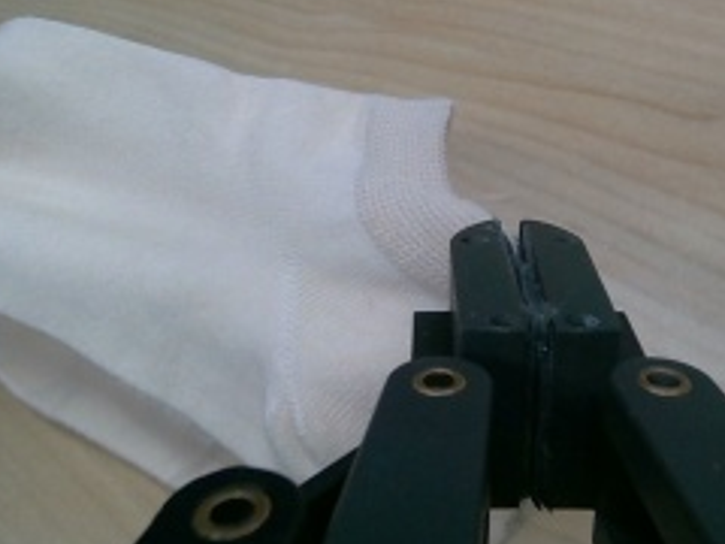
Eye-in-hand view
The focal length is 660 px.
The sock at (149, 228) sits 0.147 meters from the camera.
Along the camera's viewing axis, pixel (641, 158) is 0.176 meters out.
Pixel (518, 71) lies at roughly 0.209 meters from the camera.
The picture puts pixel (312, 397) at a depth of 0.108 meters.
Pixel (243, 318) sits 0.119 meters from the camera.
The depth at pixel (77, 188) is 0.169 meters.
